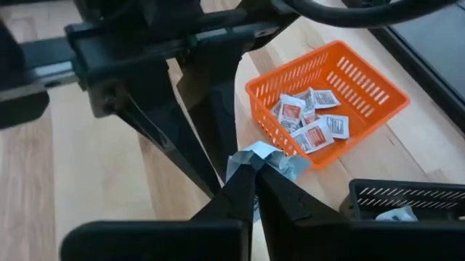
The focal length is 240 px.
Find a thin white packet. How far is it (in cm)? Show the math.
Location: (312, 137)
Endpoints: (306, 125), (318, 148)
Apparent span = √((318 - 306)² + (148 - 125)²) = 26 px
Physical span ≈ 3.1 cm
Depth = focal length × physical span / apparent span = 240 × 3.1 / 26 = 28.6 cm
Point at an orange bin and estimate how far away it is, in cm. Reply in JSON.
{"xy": [331, 69], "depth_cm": 31.6}
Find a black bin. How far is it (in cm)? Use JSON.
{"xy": [434, 199], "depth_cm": 23.3}
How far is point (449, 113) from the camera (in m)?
0.33
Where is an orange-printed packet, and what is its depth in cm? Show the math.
Location: (293, 104)
Endpoints: (280, 111), (301, 116)
Apparent span = √((301 - 280)² + (116 - 111)²) = 22 px
Physical span ≈ 2.7 cm
Depth = focal length × physical span / apparent span = 240 × 2.7 / 22 = 29.5 cm
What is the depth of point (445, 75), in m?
0.34
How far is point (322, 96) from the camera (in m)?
0.32
